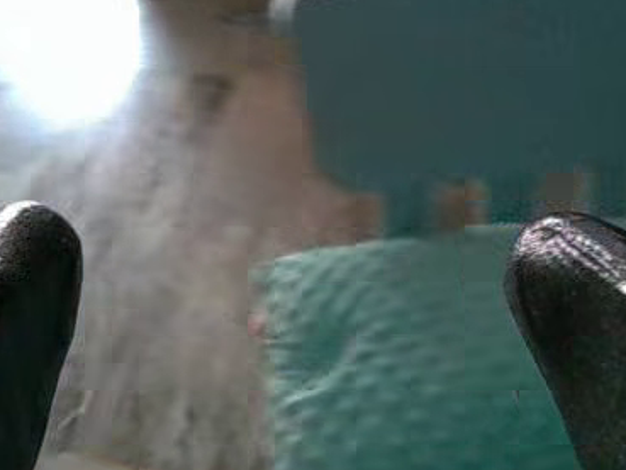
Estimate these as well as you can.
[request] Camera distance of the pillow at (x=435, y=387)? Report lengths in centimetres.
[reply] 47.4
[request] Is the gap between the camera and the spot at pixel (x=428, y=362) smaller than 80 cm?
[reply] yes
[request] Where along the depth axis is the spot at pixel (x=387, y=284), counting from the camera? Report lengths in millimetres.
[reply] 536
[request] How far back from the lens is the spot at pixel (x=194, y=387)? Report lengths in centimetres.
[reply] 99.7
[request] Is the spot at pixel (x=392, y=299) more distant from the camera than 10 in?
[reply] yes
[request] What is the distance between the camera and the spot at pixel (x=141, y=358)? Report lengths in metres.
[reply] 1.033
